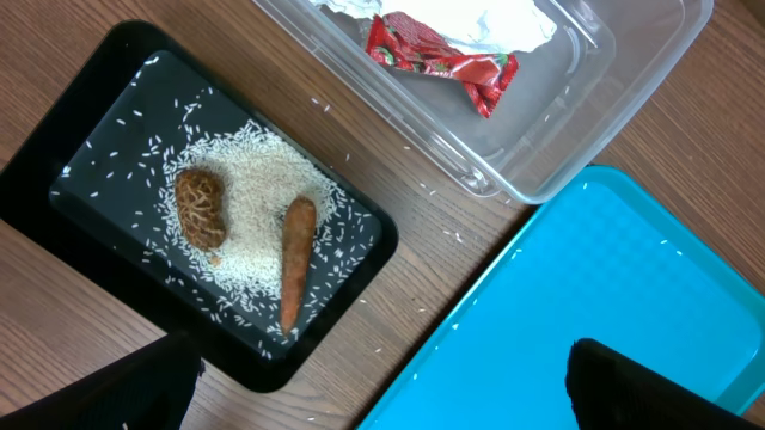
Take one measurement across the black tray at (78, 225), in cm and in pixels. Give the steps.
Physical size ≈ 27.7 cm
Edge pixels: (55, 104), (336, 320)
Size in pixels = √((336 − 55)² + (320 − 104)²) = 354 px
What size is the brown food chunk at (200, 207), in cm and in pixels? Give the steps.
Physical size ≈ 6.7 cm
Edge pixels: (198, 168), (203, 249)
Size in pixels = √((203 − 198)² + (249 − 168)²) = 81 px
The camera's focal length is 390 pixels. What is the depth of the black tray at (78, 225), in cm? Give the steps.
Distance from the camera = focal length × physical size / size in pixels = 390 × 27.7 / 354 = 30.5 cm
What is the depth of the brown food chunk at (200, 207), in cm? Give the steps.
Distance from the camera = focal length × physical size / size in pixels = 390 × 6.7 / 81 = 32.3 cm
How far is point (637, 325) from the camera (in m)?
0.385
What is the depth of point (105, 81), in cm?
30.1
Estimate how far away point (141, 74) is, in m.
0.317
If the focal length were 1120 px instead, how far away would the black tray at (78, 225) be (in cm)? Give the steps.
Distance from the camera = focal length × physical size / size in pixels = 1120 × 27.7 / 354 = 87.6 cm
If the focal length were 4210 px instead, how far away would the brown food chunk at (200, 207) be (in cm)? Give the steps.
Distance from the camera = focal length × physical size / size in pixels = 4210 × 6.7 / 81 = 348.2 cm
